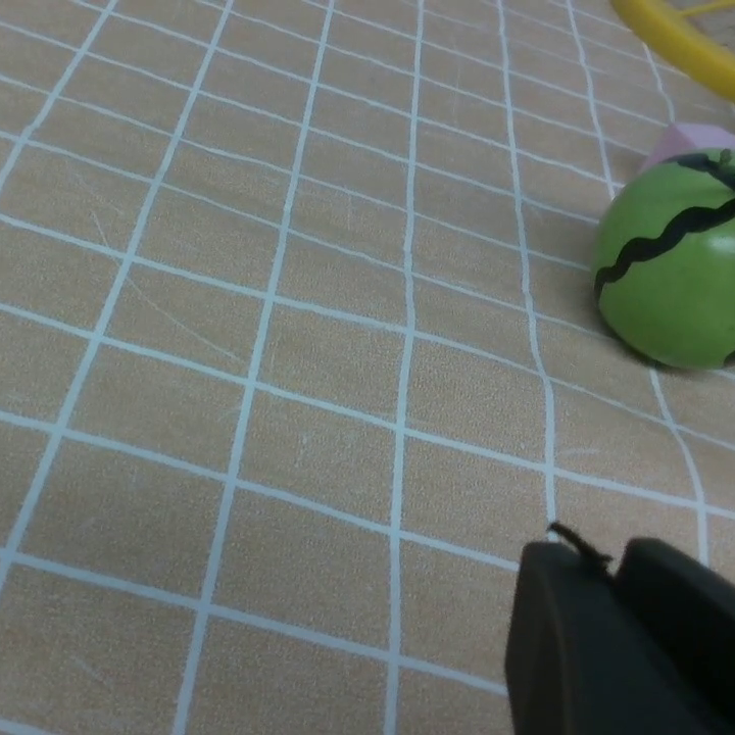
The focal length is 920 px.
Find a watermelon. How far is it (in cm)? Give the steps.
Location: (714, 248)
Opposite edges: (712, 151), (712, 368)
Size in pixels = 368 - 151 = 217 px
Physical size ≈ 7.2 cm
Depth = focal length · physical size / size in pixels = 920 · 7.2 / 217 = 30.5 cm
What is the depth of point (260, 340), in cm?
28.6
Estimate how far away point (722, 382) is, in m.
0.343
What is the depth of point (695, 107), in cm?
51.4
